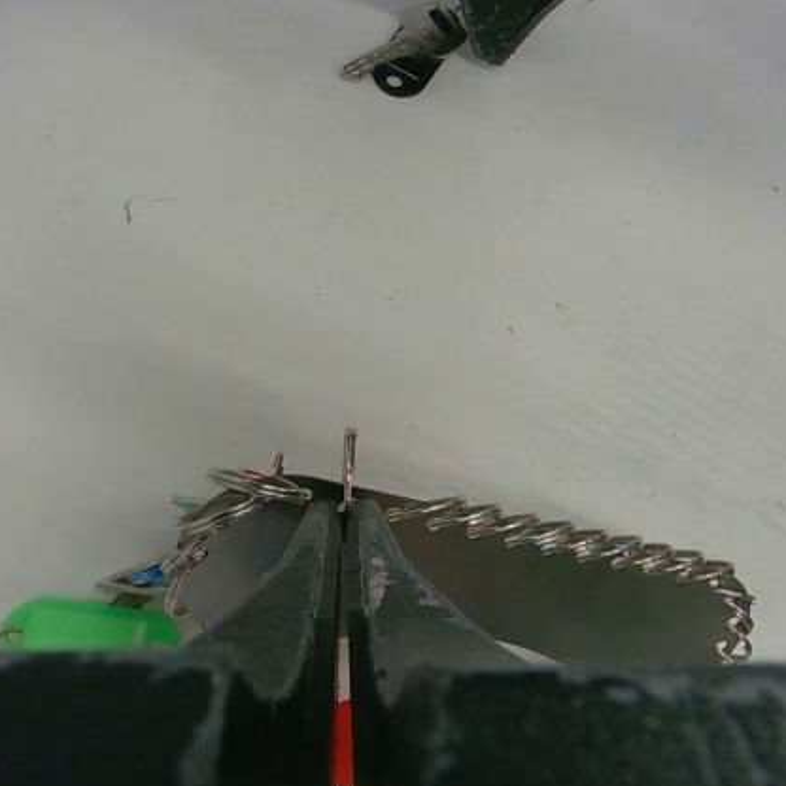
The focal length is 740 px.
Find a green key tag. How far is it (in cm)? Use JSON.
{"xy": [48, 624], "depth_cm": 20.1}
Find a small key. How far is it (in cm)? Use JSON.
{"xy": [429, 29], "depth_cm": 28.5}
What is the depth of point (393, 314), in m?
0.25
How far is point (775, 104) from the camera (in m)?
0.29
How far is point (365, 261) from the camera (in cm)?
25.3
